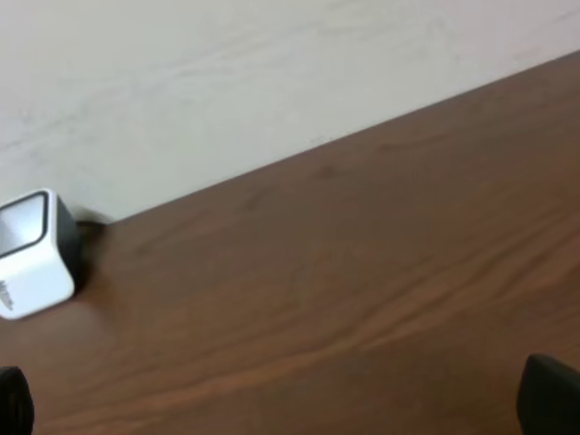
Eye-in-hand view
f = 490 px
[INFO] the surface at <42, 292> depth from viewpoint: 47 centimetres
[INFO] the surface at <442, 350> to the surface at <440, 234> straight line: 12 centimetres
[INFO] the surface at <440, 234> camera distance: 39 centimetres
[INFO] distance from camera to the surface at <442, 350>: 29 centimetres
[INFO] depth of the surface at <358, 398>: 28 centimetres
[INFO] spatial distance the surface at <42, 292> to the surface at <391, 172>: 37 centimetres
[INFO] the surface at <561, 125> or the surface at <576, 294> farther away: the surface at <561, 125>
[INFO] camera-to-surface at <391, 172> distance: 50 centimetres
